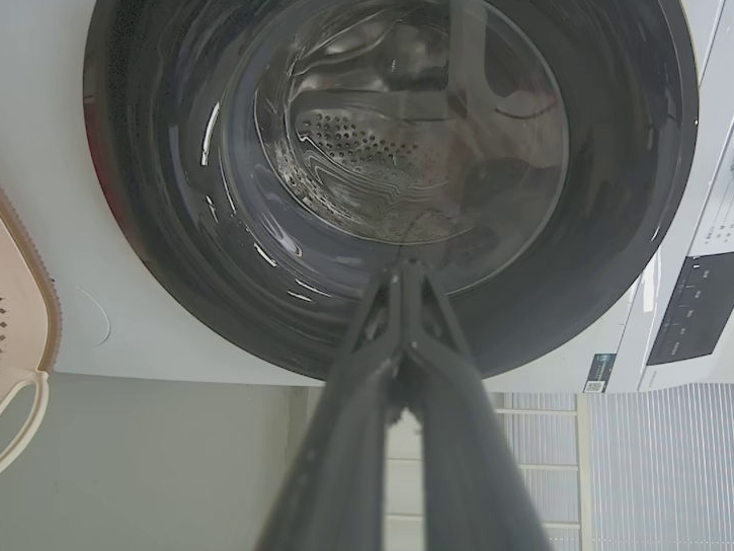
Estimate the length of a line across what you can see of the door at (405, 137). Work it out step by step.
Actual size ~ 49.2 cm
Endpoints: (88, 137), (695, 137)
Size in pixels = 695 - 88 = 607 px
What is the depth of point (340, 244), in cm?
56.8
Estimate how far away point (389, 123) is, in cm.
48.8
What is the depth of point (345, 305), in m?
0.525
